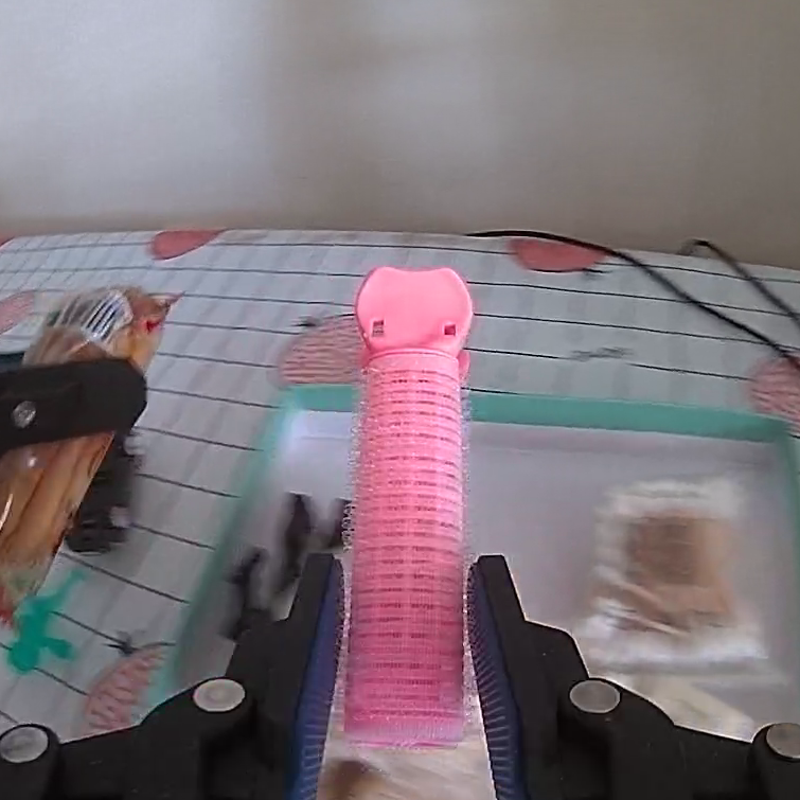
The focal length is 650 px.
The estimated width of the pink hair roller is 2.2 cm.
The pink hair roller has a depth from the camera of 14.7 cm.
